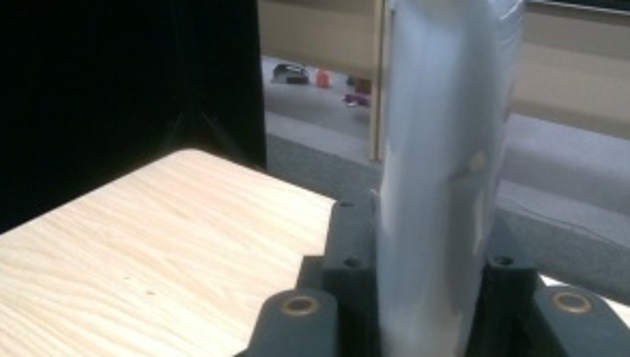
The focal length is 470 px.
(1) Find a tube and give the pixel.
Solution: (448, 155)
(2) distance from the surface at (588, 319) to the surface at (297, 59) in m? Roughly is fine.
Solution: 1.8 m
